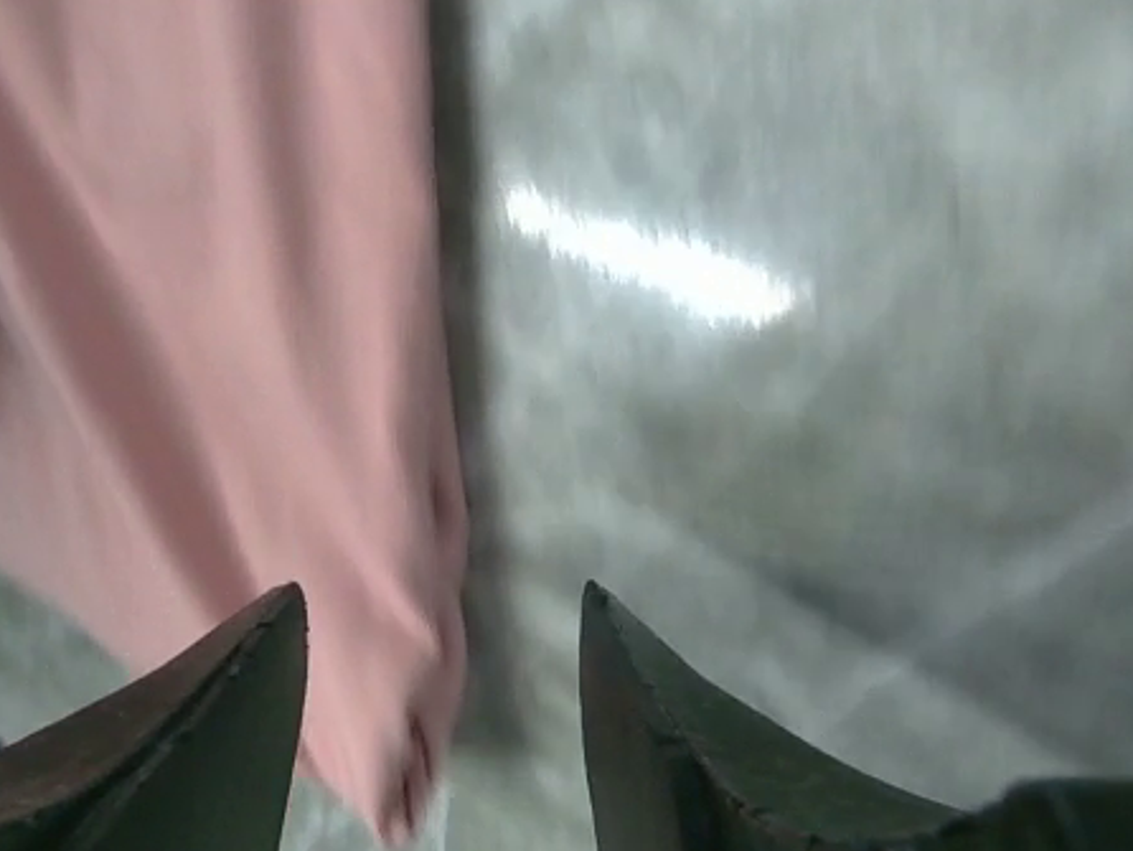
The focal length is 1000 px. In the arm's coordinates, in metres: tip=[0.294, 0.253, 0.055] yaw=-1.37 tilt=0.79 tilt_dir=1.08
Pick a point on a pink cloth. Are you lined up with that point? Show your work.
Pink cloth: pixel (125, 118)
Where the gripper would land if it went straight down: (589, 518)
Offset right in the image ≈ -0.094 m
Offset up in the image ≈ 0.065 m
Image right, in the arm's axes = (cos(yaw), sin(yaw)) = (cos(-1.37), sin(-1.37)) = (0.199, -0.980)
Image up, in the arm's axes = (-sin(yaw), cos(yaw)) = (0.980, 0.199)
Move = offset right × image right + offset up × image up = -0.094 × (0.199, -0.980) + 0.065 × (0.980, 0.199) = (0.045, 0.105) m
Goal = tip + move = (0.294, 0.253) + (0.045, 0.105) = (0.339, 0.358) m
Length of the move = √(0.045² + 0.105²) = 0.114 m
Lined up (within 0.02 m)? 0.114 ≥ 0.02, so no
